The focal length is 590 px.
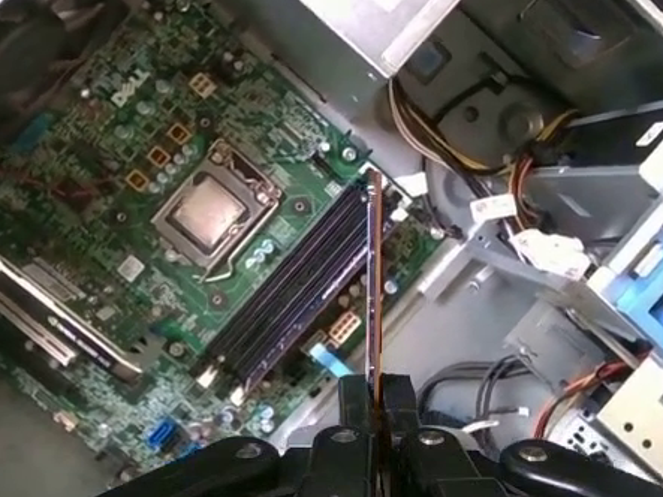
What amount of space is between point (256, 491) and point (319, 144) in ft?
0.880

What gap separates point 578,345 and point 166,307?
239 millimetres

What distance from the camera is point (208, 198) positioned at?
0.347m

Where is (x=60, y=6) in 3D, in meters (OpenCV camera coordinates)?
(-0.113, -0.101, 0.239)

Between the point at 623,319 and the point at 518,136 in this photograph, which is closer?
the point at 623,319

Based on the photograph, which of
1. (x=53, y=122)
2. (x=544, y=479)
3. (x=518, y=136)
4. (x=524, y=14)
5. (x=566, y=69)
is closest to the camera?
(x=544, y=479)

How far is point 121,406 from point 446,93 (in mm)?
276

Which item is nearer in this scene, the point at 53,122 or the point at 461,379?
the point at 53,122

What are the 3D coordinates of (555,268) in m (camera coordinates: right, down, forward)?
(0.094, 0.008, 0.248)

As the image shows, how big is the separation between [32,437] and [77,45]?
0.717ft

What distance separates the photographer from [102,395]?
1.184 ft

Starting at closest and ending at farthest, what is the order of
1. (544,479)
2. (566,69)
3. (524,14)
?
(544,479)
(524,14)
(566,69)

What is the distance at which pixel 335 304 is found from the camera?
355 mm

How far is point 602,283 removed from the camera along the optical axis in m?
0.223

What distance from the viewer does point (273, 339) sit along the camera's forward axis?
0.356 metres

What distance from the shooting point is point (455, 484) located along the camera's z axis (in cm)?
10.0

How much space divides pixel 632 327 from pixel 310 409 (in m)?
0.216

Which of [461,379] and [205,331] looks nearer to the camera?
[205,331]

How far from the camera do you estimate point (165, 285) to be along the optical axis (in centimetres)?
35.7

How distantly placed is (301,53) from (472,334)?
0.213 metres

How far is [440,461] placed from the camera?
0.113 metres

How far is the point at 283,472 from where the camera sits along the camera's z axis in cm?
11.5

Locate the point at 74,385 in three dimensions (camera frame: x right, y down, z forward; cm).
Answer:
(-15.5, 8.2, 35.9)
